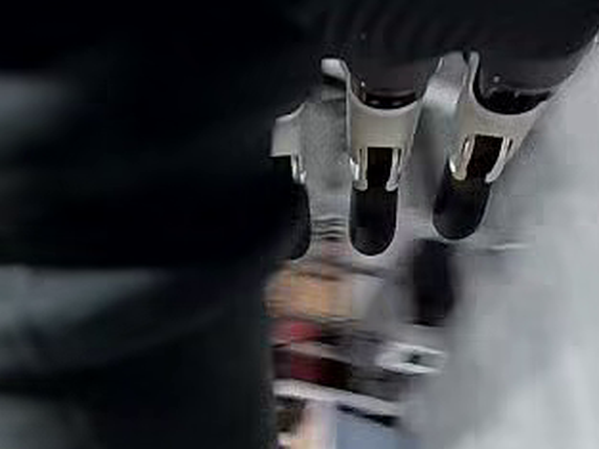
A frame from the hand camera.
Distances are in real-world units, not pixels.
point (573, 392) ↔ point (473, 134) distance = 105.1 centimeters
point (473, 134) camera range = 13.7 centimeters
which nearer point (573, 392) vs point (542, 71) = point (542, 71)
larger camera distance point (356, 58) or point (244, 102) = point (356, 58)
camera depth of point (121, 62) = 5.0 centimeters
